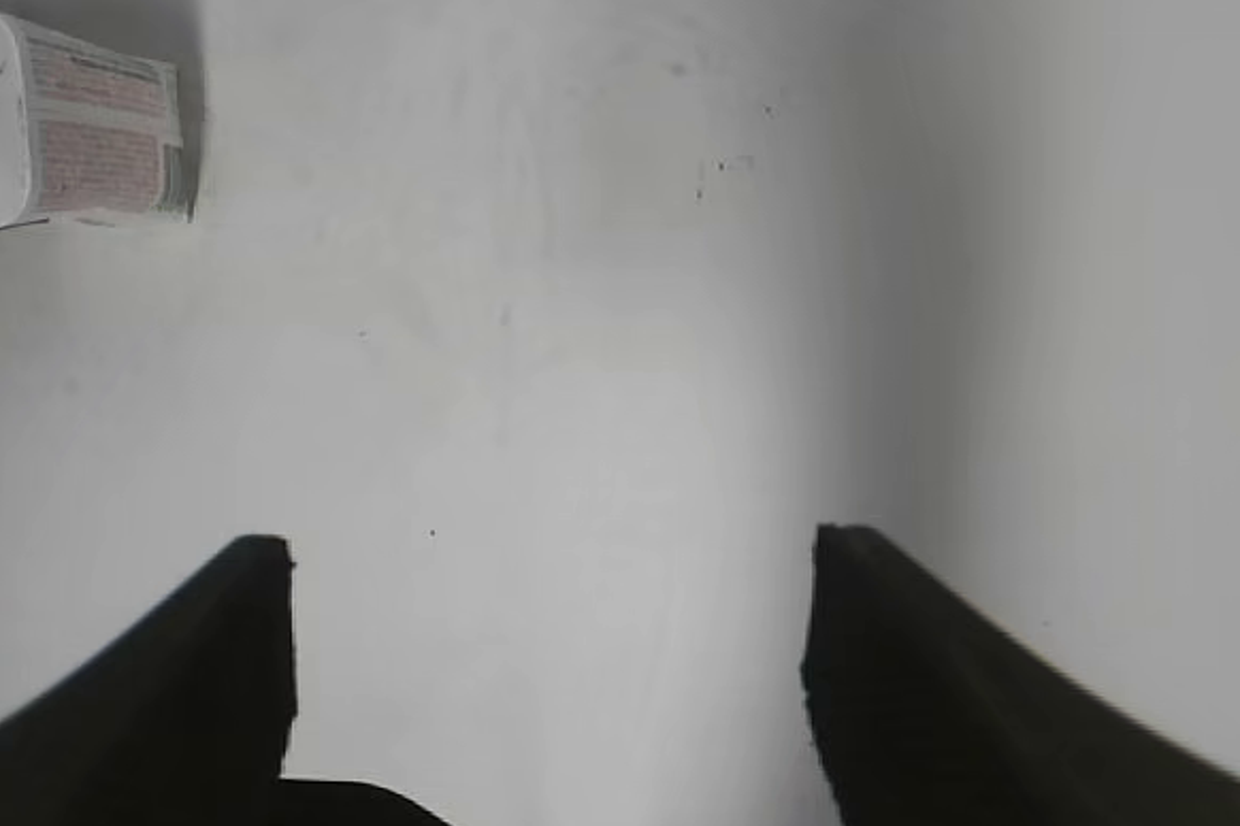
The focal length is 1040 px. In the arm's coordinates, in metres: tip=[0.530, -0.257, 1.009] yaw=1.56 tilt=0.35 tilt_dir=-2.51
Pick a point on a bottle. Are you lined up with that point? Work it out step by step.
Bottle: at (11, 124)
Going straight down, the gripper lands at: (688, 368)
Offset right in the image ~ -0.163 m
Offset up in the image ~ 0.070 m
Image right, in the arm's axes = (cos(yaw), sin(yaw)) = (cos(1.56), sin(1.56)) = (0.011, 1.000)
Image up, in the arm's axes = (-sin(yaw), cos(yaw)) = (-1.000, 0.011)
Move = offset right * image right + offset up * image up = -0.163 * (0.011, 1.000) + 0.070 * (-1.000, 0.011) = (-0.072, -0.162) m
Goal = tip + move = (0.530, -0.257) + (-0.072, -0.162) = (0.458, -0.419) m
Distance to move = sqrt((-0.072)**2 + (-0.162)**2) = 0.177 m
Lined up (within 0.02 m)? 0.177 >= 0.02, so no
